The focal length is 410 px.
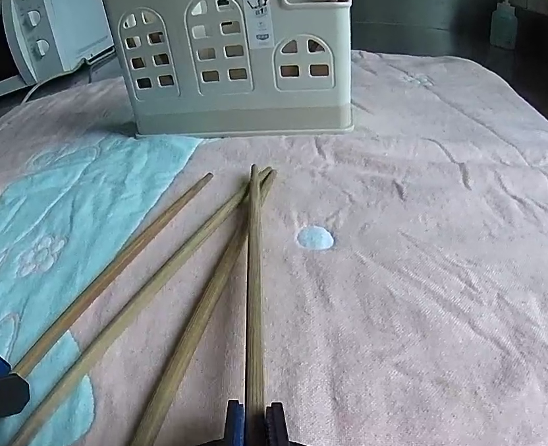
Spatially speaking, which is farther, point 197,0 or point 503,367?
point 197,0

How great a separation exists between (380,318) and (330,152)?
15.2 centimetres

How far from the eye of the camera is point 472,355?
148 millimetres

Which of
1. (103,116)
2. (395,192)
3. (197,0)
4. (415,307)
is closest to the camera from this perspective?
(415,307)

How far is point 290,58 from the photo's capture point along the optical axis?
0.958 ft

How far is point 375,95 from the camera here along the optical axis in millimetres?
396

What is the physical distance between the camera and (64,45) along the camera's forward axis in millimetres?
767

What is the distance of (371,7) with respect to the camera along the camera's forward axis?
991 millimetres

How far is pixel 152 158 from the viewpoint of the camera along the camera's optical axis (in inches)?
12.47

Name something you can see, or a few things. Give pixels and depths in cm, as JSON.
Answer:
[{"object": "cream plastic utensil caddy", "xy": [234, 62], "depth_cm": 29.8}]

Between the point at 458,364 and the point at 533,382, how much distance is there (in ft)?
0.116

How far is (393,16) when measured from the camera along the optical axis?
0.997 metres

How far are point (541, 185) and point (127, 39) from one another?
1.106 feet

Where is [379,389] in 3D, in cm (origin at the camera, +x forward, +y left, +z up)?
(14.0, -4.1, -6.1)

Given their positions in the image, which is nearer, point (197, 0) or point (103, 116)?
point (197, 0)

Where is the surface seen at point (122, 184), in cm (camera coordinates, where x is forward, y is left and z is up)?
(28.5, 11.0, 3.2)

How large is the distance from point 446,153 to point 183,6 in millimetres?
224

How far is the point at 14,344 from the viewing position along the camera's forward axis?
172mm
